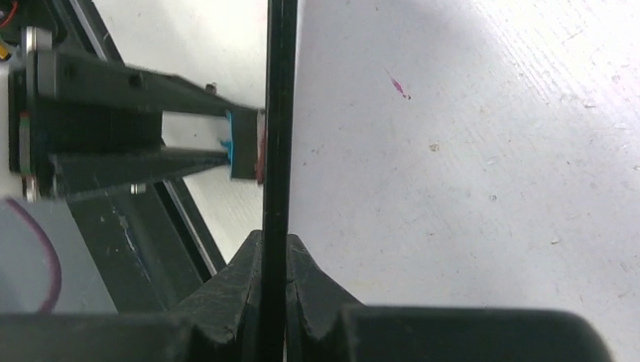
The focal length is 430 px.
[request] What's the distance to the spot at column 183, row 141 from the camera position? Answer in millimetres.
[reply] roughly 354 millimetres
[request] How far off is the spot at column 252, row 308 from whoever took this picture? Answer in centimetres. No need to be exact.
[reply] roughly 9 centimetres
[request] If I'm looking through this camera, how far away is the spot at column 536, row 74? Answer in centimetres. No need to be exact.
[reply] roughly 23 centimetres
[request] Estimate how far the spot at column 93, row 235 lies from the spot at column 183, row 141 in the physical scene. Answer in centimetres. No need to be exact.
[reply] roughly 17 centimetres
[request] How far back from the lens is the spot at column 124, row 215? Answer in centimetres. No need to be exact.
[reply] roughly 41 centimetres
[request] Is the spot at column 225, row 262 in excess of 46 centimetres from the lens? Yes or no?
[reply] no
